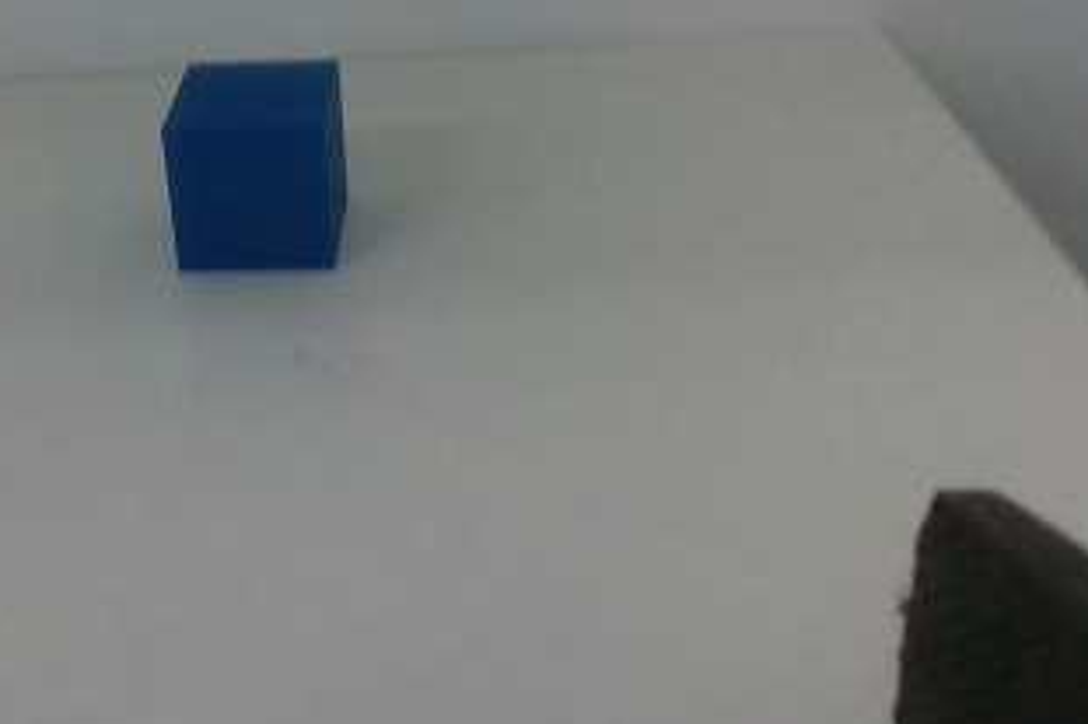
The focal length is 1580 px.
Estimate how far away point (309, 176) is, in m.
0.477
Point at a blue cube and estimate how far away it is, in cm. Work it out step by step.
Location: (253, 166)
Edges: (253, 64), (253, 271)
Apparent span = 271 - 64 = 207 px
Actual span ≈ 6.7 cm
Distance = focal length * actual span / apparent span = 1580 * 6.7 / 207 = 51.1 cm
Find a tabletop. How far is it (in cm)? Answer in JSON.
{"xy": [631, 417], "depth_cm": 41.4}
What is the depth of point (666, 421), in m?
0.411
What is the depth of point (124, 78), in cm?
66.0
